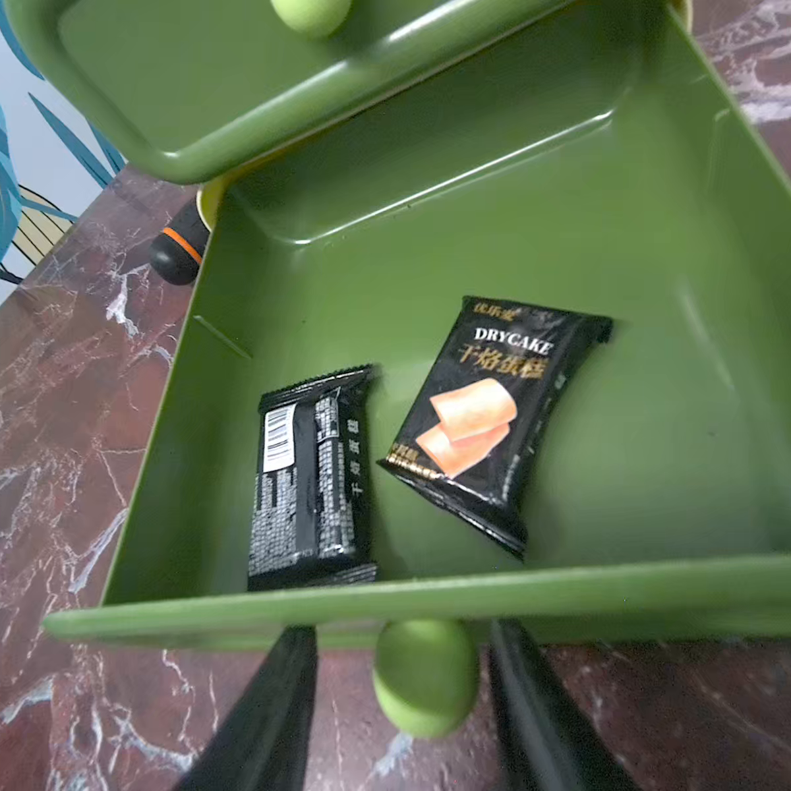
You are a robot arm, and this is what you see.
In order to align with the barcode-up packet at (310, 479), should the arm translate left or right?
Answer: left
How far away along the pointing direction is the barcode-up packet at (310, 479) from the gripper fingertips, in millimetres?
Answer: 67 millimetres
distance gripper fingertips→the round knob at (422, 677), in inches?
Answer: 0.3 inches
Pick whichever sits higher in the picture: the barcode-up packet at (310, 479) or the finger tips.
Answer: the barcode-up packet at (310, 479)
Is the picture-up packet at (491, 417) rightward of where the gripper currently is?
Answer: yes
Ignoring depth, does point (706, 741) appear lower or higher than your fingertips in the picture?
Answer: lower
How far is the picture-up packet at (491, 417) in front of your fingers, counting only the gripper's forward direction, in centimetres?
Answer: 6.0 centimetres
